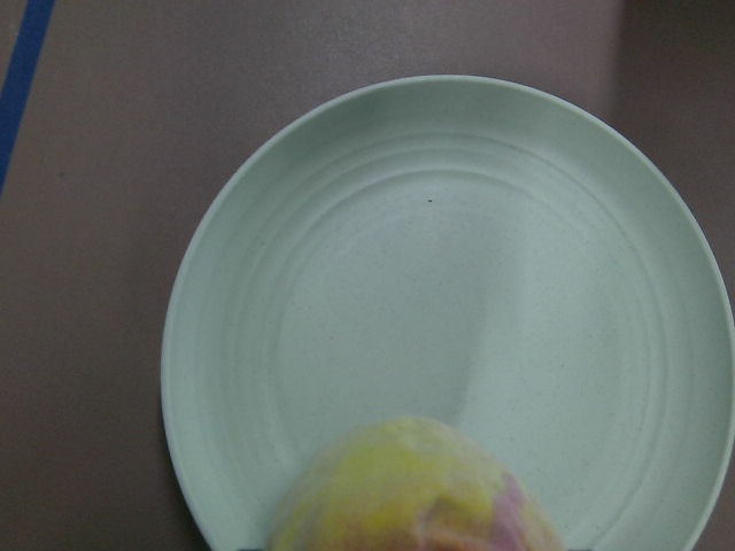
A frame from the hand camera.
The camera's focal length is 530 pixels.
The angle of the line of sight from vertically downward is 11°.
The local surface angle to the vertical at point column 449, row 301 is 90°.
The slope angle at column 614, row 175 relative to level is 38°.
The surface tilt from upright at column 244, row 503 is 55°.
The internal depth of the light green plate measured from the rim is 2 centimetres.
